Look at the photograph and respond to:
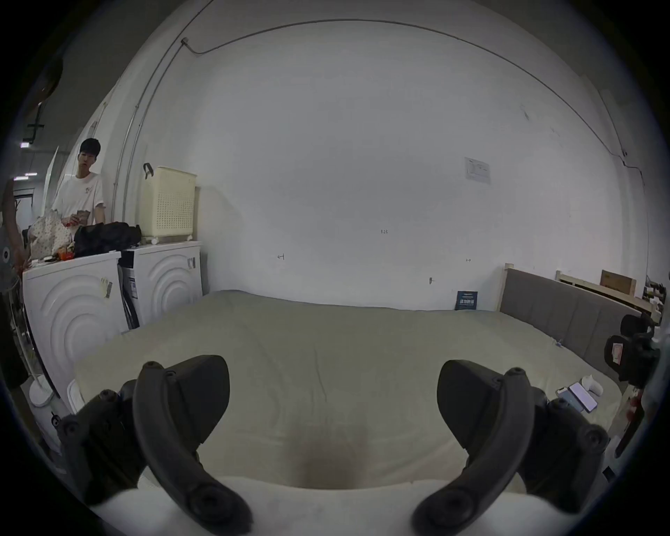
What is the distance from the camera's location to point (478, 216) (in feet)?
3.573

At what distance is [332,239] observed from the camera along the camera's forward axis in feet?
3.929

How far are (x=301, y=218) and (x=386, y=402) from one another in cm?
106.6

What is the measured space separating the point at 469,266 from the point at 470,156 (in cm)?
77.9

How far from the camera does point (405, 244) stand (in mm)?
1166

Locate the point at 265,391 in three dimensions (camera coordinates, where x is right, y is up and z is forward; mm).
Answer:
(-187, -326, 443)

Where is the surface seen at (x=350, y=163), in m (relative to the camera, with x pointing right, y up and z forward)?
(0.091, 0.651, 1.113)

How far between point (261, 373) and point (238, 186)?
120.7 cm

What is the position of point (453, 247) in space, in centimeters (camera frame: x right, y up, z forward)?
(76.4, 14.1, 114.1)

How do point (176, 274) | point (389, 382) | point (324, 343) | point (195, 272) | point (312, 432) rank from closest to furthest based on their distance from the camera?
point (312, 432) → point (389, 382) → point (324, 343) → point (176, 274) → point (195, 272)

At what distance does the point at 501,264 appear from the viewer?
111.0 centimetres

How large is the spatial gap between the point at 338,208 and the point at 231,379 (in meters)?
1.033

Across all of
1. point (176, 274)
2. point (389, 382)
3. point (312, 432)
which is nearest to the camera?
point (312, 432)

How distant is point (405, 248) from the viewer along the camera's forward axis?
1170 mm

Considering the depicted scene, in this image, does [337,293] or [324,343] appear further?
[337,293]

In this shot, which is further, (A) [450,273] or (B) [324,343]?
(A) [450,273]

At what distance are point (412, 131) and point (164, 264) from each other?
1.724 metres

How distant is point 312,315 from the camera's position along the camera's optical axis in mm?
1003

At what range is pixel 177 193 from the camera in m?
0.986

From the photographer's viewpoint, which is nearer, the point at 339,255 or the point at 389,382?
the point at 389,382

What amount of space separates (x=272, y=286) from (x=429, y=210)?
112.9cm

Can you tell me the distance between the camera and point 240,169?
117.3cm

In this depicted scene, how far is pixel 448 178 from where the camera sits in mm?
1073
